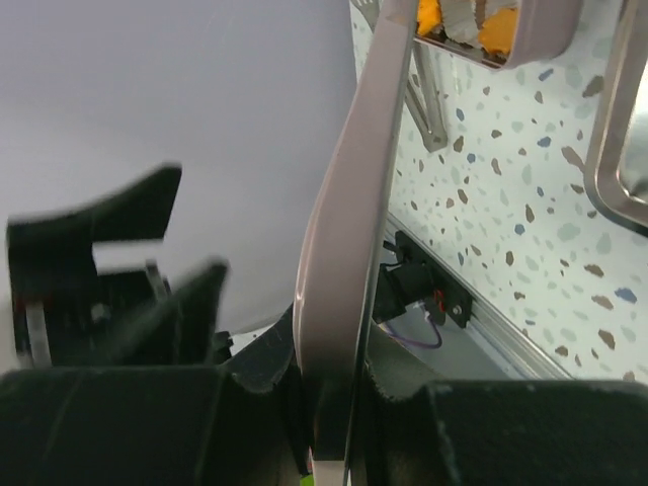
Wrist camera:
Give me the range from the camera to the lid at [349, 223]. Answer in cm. about 7.7 cm
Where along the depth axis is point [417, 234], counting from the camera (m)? about 0.661 m
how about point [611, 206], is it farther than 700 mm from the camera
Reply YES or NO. NO
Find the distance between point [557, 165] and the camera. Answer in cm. about 35.5 cm
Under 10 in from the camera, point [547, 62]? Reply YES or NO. NO
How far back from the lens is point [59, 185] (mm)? about 636 mm
